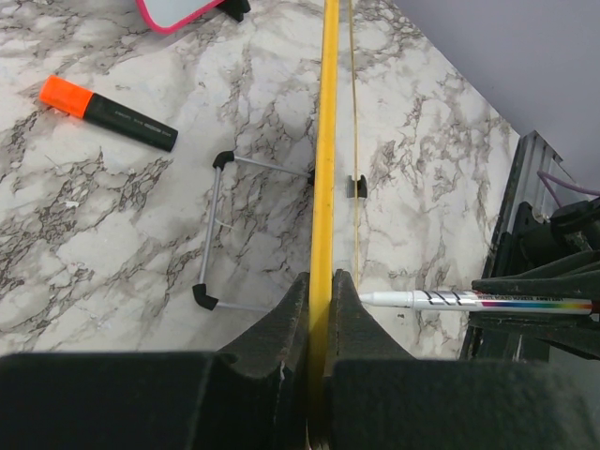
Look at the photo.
The horizontal offset in the image from the tool tip to the orange cap at <62, 94> is 0.220 meters left.
